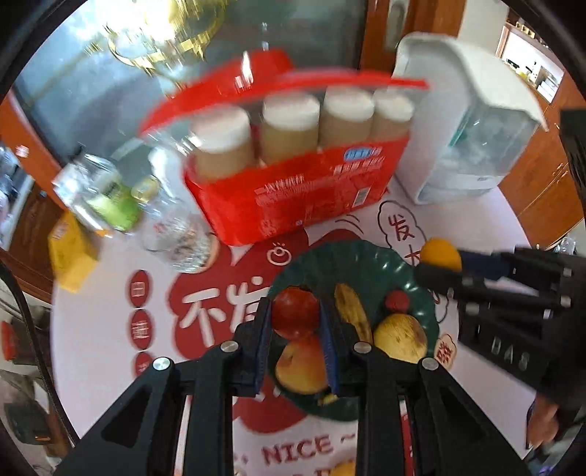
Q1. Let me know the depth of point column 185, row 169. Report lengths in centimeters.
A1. approx. 19.4 cm

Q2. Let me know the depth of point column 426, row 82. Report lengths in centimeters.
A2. approx. 19.8 cm

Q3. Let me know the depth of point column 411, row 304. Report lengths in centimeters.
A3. approx. 27.4 cm

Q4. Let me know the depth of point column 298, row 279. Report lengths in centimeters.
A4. approx. 29.0 cm

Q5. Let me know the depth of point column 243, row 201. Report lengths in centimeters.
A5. approx. 22.9 cm

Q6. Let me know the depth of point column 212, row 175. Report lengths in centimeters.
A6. approx. 19.2 cm

